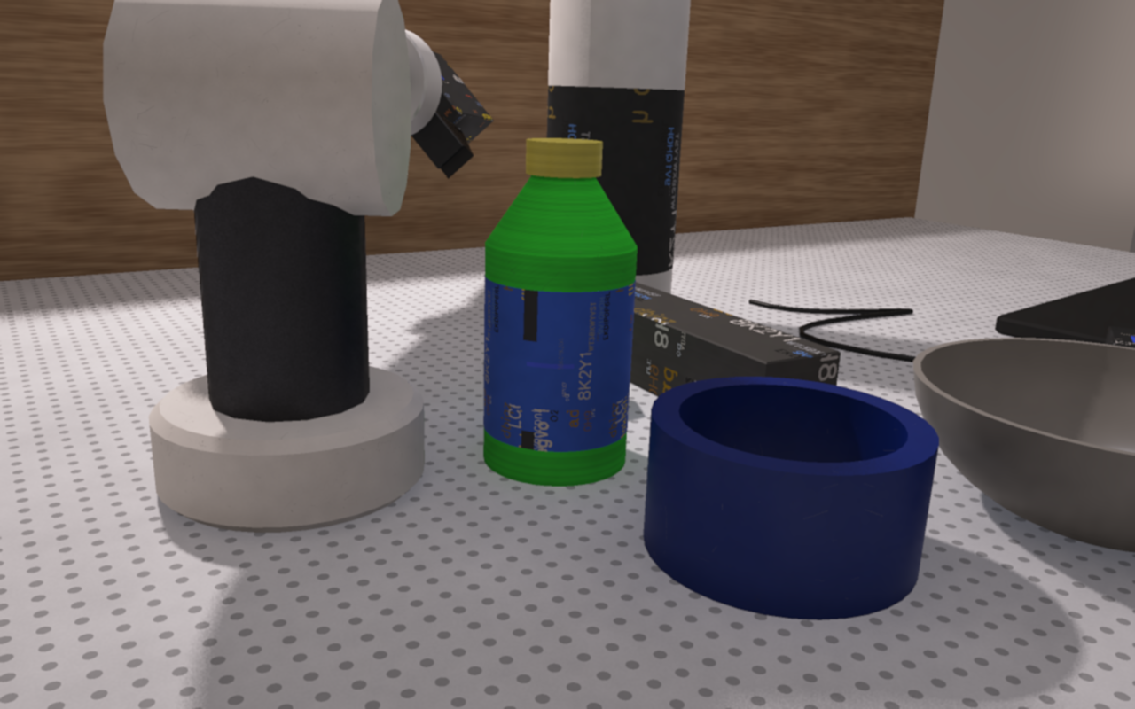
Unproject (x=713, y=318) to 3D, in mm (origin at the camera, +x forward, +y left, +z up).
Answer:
(480, -76, 19)

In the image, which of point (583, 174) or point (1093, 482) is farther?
point (583, 174)

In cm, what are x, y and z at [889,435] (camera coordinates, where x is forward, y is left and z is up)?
(32.2, -11.3, -2.8)

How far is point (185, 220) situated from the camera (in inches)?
29.54

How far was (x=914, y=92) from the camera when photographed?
3.905 ft

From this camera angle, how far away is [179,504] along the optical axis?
0.325m

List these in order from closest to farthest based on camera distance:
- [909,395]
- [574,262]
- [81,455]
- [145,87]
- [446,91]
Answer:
[145,87] < [574,262] < [81,455] < [909,395] < [446,91]

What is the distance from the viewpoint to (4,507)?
0.335m

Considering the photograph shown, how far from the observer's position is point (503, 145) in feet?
2.917

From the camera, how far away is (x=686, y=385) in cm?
34.5

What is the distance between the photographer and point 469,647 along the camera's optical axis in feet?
0.857

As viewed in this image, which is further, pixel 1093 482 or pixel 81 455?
pixel 81 455

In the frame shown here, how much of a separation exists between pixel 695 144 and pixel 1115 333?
1.982 ft

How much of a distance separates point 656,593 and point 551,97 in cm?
37.7

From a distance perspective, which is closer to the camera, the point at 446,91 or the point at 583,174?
the point at 583,174

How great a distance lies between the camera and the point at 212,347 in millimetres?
331

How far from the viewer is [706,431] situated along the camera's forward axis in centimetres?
34.6

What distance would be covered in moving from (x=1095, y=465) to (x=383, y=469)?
0.239 metres

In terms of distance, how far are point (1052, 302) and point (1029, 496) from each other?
0.429 m

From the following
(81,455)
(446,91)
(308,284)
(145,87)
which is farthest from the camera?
(446,91)

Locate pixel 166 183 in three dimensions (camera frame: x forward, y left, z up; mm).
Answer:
(308, 135, 58)

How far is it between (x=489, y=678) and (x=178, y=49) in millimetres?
214

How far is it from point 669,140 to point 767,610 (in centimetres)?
36.2
